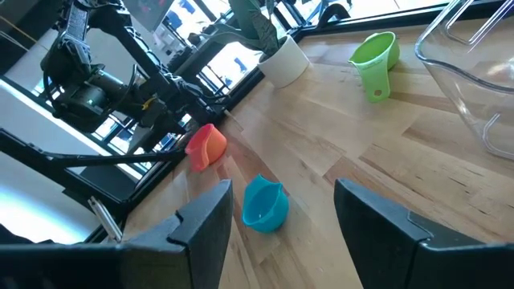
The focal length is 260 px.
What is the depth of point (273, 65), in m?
0.562
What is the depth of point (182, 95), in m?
0.669
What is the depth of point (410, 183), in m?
0.238
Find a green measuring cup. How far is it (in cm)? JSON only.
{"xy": [377, 44], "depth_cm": 38.6}
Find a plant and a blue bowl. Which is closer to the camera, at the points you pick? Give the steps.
Plant: pixel (255, 35), depth ~ 52.7 cm
Blue bowl: pixel (255, 212), depth ~ 33.5 cm
Compare the depths: 33.5 < 52.7
Closer: blue bowl
